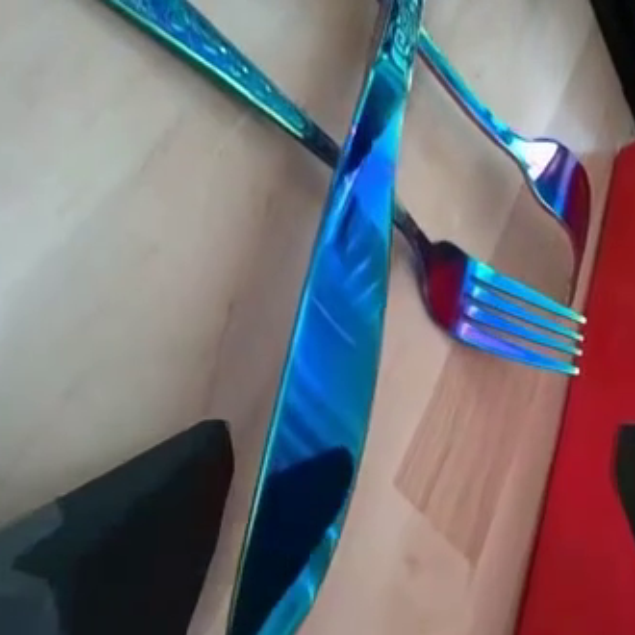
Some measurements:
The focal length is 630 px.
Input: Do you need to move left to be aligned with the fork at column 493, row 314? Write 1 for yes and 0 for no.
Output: 0
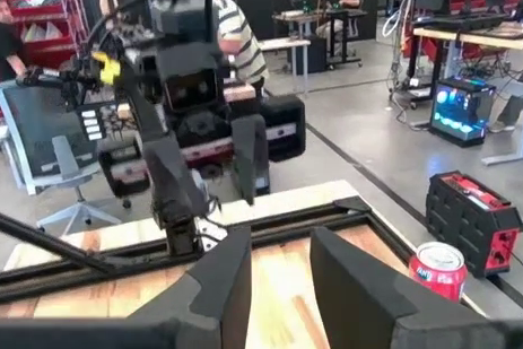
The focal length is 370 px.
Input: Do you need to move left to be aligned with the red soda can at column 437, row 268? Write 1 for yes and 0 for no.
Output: 0
